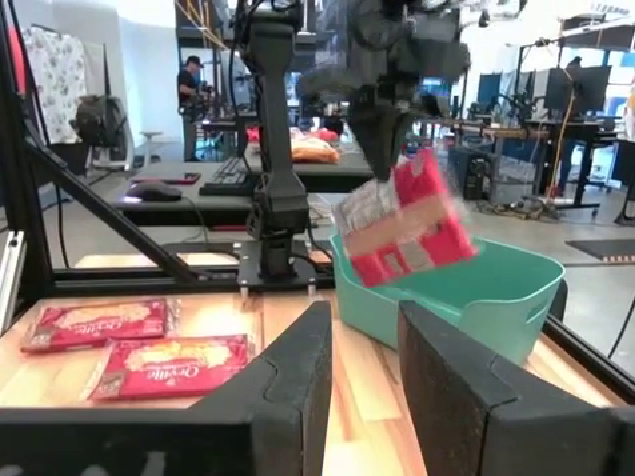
Hey, is the basket at pixel (x=480, y=308) at most 50cm away from the gripper's fingertips if you measure in a straight line? Yes or no? yes
In which horizontal direction in the image should the gripper be moved to increase its clearance from the red popcorn bag at pixel (x=398, y=218)? left
In the image, should the red popcorn bag at pixel (x=398, y=218) move up or down to reach the basket at pixel (x=480, y=308)? down
